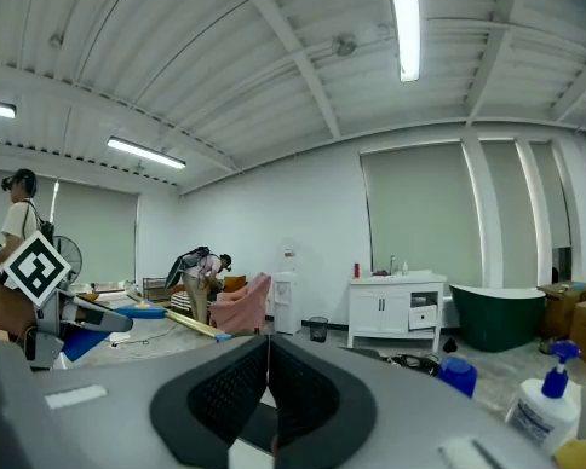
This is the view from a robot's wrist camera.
In this image, is the point at column 259, row 314 over 92 centimetres away from the camera? Reply YES or NO. Answer: YES
Tell me: the point at column 308, row 190 or the point at column 223, row 184, which is nearer the camera? Answer: the point at column 308, row 190
Give me the depth of the point at column 314, row 212. Answer in centimeters. A rough figure will do. Don't use digits. Answer: two hundred seventy centimetres
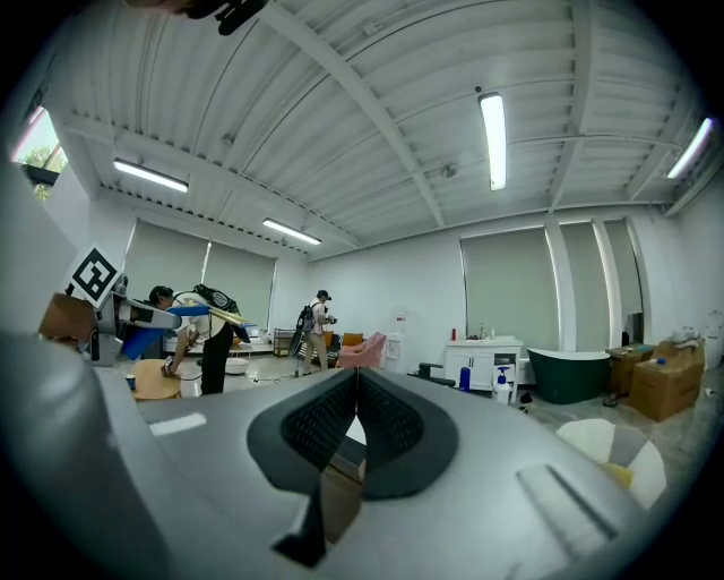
In this image, is the point at column 265, row 270 over 200 centimetres away from the camera? Reply YES or NO. Answer: YES
Tell me: the point at column 467, row 162 or the point at column 260, row 248, which is nearer the camera? Answer: the point at column 467, row 162
Give me the depth of the point at column 448, row 137. Answer in centimeters. A rough figure will do. Don't use digits. Answer: one hundred twenty-nine centimetres
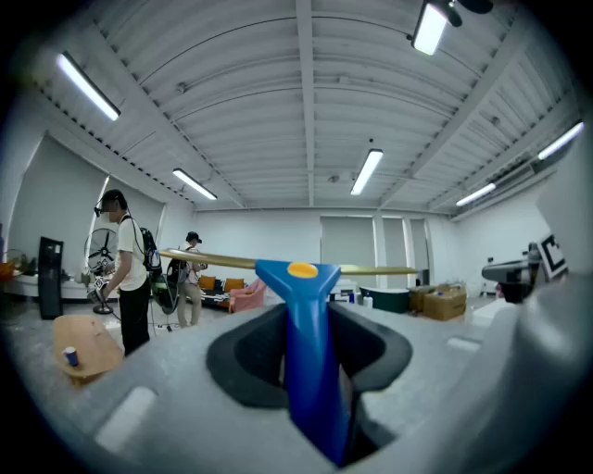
In this image, is the point at column 330, row 148 over 100 centimetres away from the camera? Reply YES or NO. Answer: YES
Tell me: the point at column 394, row 307 or the point at column 428, row 248, which is nearer the camera? Answer: the point at column 394, row 307
Give me the depth of the point at column 221, row 275. Answer in centimeters. A rough figure will do. Don't use digits. Answer: three hundred forty-one centimetres
